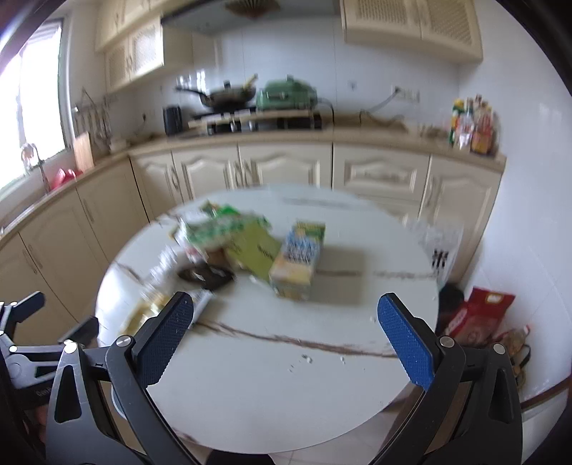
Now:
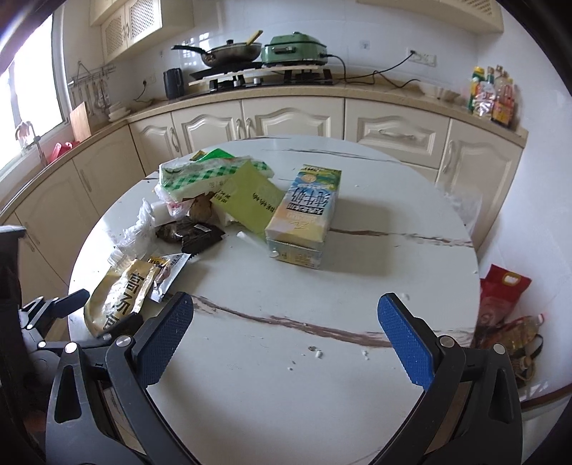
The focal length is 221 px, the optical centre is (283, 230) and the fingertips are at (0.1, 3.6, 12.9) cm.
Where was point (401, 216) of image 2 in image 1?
[373, 258]
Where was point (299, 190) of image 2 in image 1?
[292, 242]
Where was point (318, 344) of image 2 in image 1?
[308, 354]
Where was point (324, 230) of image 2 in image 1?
[311, 274]
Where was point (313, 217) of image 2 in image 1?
[303, 265]
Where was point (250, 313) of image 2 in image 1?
[258, 333]
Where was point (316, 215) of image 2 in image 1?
[305, 263]
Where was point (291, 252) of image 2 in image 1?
[287, 290]
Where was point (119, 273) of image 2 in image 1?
[149, 305]
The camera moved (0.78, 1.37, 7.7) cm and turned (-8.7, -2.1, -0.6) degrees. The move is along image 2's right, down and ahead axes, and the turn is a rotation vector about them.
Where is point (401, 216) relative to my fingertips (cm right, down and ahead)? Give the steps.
In image 1: (373, 258)
Lens distortion: too large to triangulate
Depth by eye ≈ 25.1 cm
Right of the camera ≈ 14.9 cm
Down from the camera ≈ -1.7 cm
From the fingertips = (right, down, depth) - fingertips = (14.9, -1.7, 25.1) - (0.1, 3.6, 12.9) = (14.8, -5.3, 12.2) cm
Is that point where the fingertips would close? no
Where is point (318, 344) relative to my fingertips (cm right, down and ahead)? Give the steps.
In image 1: (308, 354)
Lens distortion: too large to triangulate
Depth by eye ≈ 15.0 cm
Right of the camera ≈ 2.7 cm
Down from the camera ≈ 8.7 cm
From the fingertips = (right, down, depth) - fingertips = (2.7, 8.7, 15.0) - (0.1, 3.6, 12.9) = (2.6, 5.1, 2.1) cm
Is that point where the fingertips would close? no
